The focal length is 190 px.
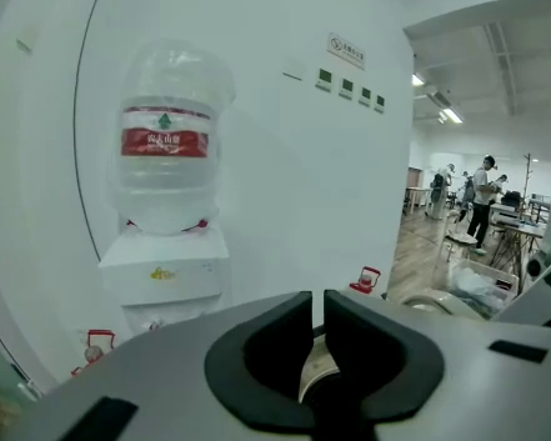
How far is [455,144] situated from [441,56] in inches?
99.41

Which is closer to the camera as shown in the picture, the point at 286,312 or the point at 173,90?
the point at 286,312

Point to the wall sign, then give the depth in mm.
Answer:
(345, 49), 632 mm

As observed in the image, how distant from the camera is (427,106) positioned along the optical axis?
268.7cm

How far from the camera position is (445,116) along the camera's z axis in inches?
109.23

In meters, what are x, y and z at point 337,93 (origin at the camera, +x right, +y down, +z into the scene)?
(0.253, -0.564, 0.689)

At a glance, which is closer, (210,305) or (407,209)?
(210,305)

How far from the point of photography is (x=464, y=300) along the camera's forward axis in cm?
105.0

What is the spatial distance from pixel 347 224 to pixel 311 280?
0.340 metres

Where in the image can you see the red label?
(164, 144)

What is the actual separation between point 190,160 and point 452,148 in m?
5.591

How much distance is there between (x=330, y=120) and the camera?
2.351 feet

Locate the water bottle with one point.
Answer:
(170,89)

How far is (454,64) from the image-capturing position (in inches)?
64.22

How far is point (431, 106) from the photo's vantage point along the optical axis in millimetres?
2634

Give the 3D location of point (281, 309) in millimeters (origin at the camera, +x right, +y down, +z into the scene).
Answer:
(2, 45, 92)

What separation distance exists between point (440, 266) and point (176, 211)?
2600 millimetres

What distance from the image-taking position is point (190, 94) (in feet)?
1.130

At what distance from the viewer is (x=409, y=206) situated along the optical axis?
397.1 centimetres

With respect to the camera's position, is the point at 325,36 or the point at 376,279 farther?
the point at 376,279
